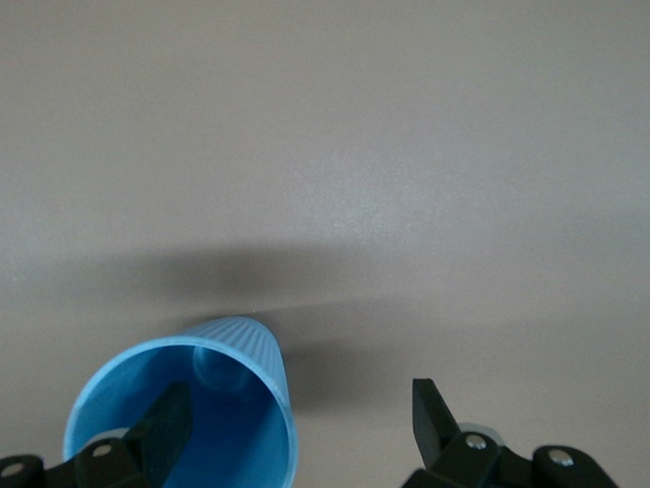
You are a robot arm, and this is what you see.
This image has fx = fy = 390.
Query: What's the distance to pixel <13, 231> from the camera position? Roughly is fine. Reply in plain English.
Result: Relative to the camera, pixel <13, 231> sits at a depth of 234 mm.
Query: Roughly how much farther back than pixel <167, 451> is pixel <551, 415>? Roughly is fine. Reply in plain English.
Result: The depth of pixel <551, 415> exceeds that of pixel <167, 451> by 125 mm.
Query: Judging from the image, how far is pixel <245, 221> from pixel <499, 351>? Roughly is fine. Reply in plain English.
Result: Measured in 3D, the distance from pixel <245, 221> to pixel <499, 351> is 180 mm.
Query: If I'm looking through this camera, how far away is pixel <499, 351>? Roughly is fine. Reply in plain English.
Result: From the lens, pixel <499, 351> is about 249 mm away.
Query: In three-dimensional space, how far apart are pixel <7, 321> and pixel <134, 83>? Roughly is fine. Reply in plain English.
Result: The vector from pixel <7, 321> to pixel <134, 83> has a length of 163 mm.
